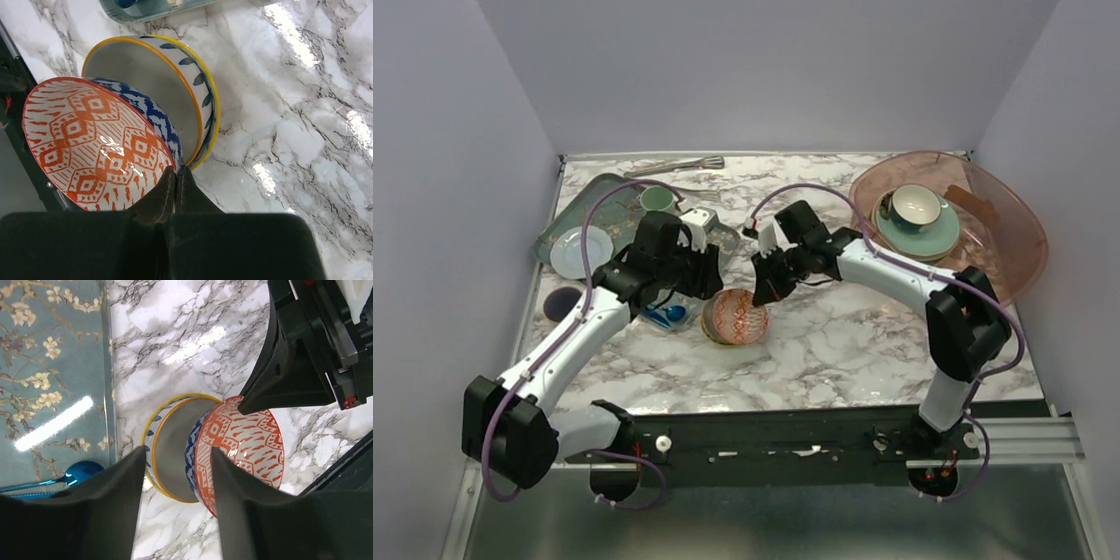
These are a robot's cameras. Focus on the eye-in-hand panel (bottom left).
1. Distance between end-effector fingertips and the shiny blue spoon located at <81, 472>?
About 15.7cm
